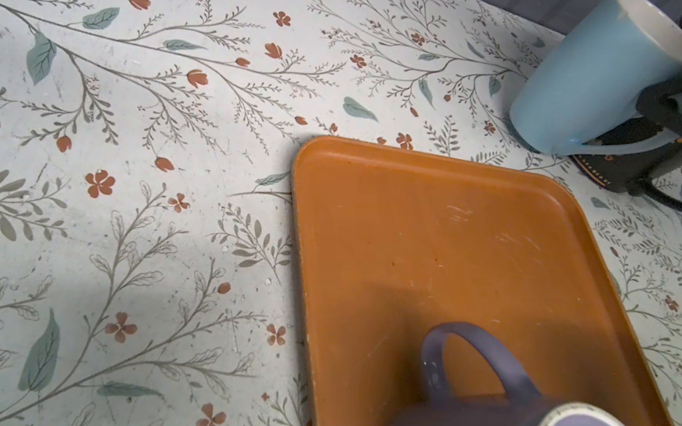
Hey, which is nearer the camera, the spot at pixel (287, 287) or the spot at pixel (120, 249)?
the spot at pixel (120, 249)
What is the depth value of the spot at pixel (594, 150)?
403 millimeters
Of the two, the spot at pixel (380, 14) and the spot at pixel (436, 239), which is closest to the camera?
the spot at pixel (436, 239)
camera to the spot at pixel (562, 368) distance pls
306 millimeters
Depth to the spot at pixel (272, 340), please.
215 millimeters
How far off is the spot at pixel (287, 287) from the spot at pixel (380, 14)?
294 millimeters
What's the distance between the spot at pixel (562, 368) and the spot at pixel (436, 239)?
119 millimeters
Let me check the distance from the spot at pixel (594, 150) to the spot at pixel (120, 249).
400 millimeters
